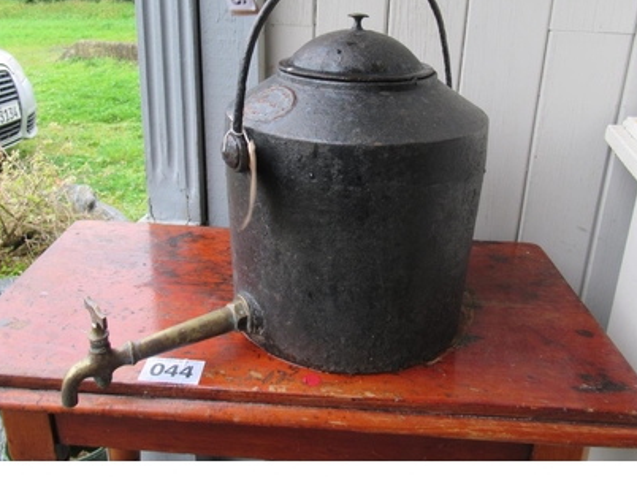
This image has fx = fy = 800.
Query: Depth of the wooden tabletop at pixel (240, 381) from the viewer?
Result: 810 millimetres
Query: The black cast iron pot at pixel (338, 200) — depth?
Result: 766 millimetres
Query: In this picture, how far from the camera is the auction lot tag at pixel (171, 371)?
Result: 819 millimetres
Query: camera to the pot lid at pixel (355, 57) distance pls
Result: 809 millimetres
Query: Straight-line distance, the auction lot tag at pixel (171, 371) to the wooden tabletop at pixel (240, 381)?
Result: 71 millimetres
